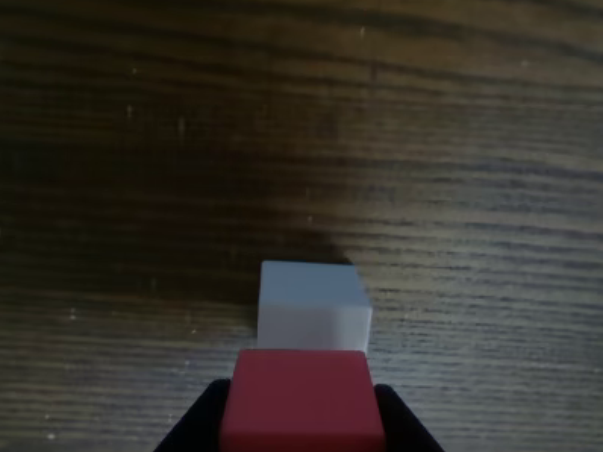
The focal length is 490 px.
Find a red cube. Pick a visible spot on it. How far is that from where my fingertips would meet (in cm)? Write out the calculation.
Where the fingertips would meet: pixel (296, 415), depth: about 9.6 cm
Red cube: pixel (300, 434), depth: about 7.9 cm
Forward = object depth - fingertip depth = 7.9 - 9.6 = -1.7 cm
Right of the fingertips: about 0.1 cm
Down from the fingertips: about -0.3 cm
Straight-line distance = sqrt(forward^2 + right^2 + down^2) = sqrt((-1.7)^2 + 0.1^2 + (-0.3)^2) = 1.7 cm
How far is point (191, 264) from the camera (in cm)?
13.4
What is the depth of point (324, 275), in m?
0.127
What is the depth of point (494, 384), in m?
0.150
